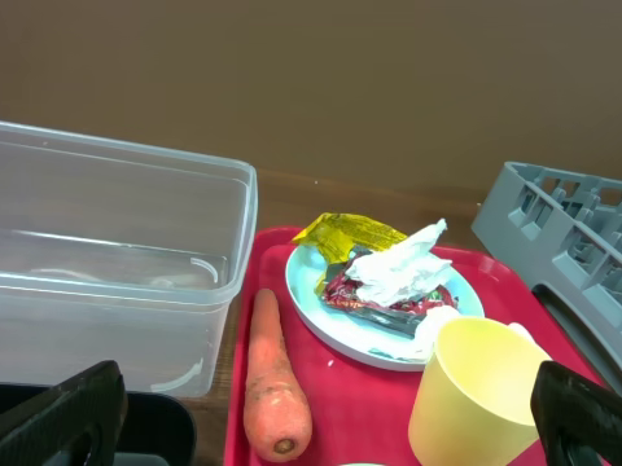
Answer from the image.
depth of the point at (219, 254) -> 407 mm
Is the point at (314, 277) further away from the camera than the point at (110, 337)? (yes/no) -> Yes
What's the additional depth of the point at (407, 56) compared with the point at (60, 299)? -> 337 mm
